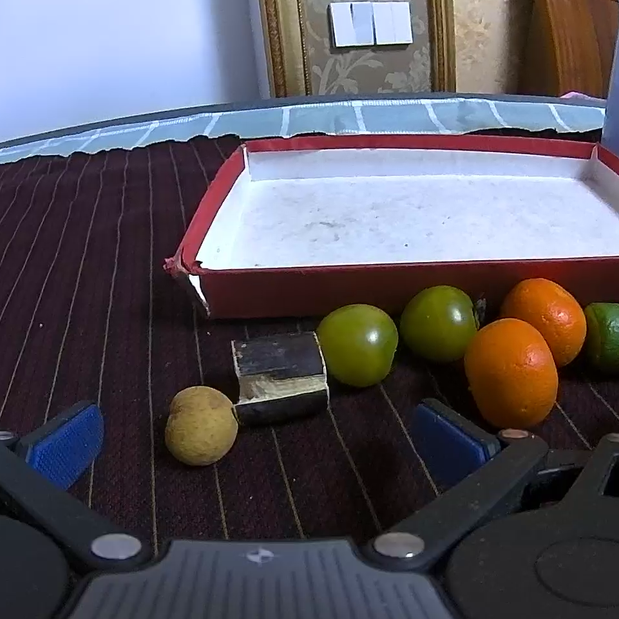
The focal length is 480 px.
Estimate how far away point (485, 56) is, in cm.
95.6
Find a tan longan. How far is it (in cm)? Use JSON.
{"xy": [201, 426], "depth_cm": 16.6}
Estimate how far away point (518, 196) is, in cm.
32.6
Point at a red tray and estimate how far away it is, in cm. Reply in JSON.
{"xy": [435, 274], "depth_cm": 20.7}
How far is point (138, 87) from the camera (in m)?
0.907
